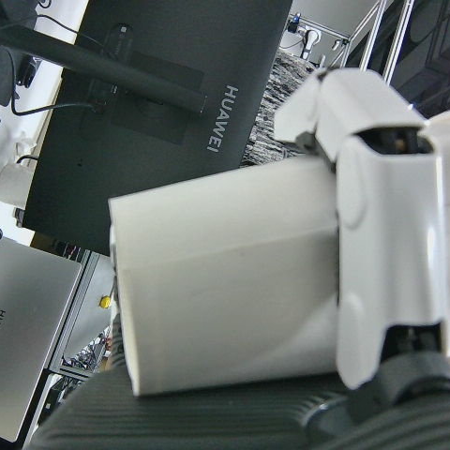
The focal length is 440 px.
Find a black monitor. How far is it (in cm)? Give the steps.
Location: (211, 47)
Opposite edges: (61, 84), (245, 142)
Size in pixels = √((245 - 61)² + (142 - 84)²) = 193 px
True size ≈ 31.4 cm
Depth = focal length × true size / size in pixels = 440 × 31.4 / 193 = 71.6 cm
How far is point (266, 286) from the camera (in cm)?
9.5
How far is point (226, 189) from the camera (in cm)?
10.2
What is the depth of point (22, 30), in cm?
58.7
